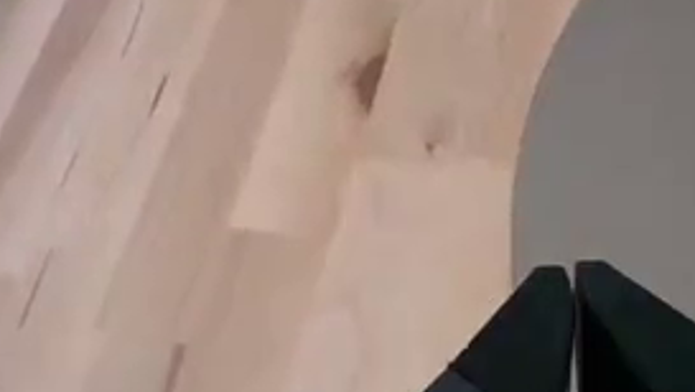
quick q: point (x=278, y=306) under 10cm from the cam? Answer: No
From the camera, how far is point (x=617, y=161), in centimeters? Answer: 28.4cm
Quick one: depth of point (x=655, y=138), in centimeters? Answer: 28.1cm
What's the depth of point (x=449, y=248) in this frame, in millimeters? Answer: 297mm
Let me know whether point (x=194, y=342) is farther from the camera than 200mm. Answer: Yes
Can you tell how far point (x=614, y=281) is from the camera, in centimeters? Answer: 9.5cm
